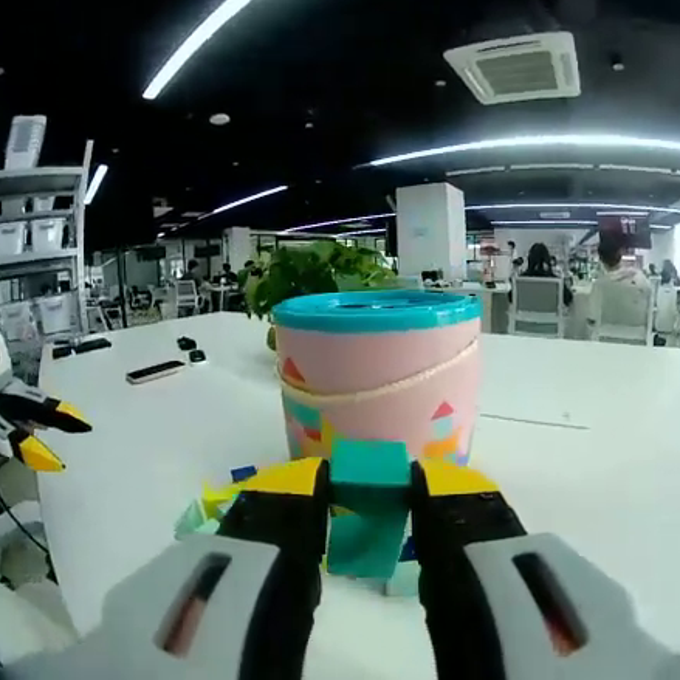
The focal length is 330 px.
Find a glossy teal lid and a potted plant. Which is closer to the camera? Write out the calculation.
Glossy teal lid: at (364, 312), depth: about 22.8 cm
Potted plant: at (326, 265), depth: about 69.3 cm
Comparison: 22.8 < 69.3
Closer: glossy teal lid
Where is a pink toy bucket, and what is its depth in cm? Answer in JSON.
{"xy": [378, 366], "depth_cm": 22.6}
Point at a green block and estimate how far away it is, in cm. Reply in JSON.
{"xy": [370, 470], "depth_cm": 10.8}
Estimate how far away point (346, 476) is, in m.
0.10
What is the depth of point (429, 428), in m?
0.24
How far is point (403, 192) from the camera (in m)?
5.03
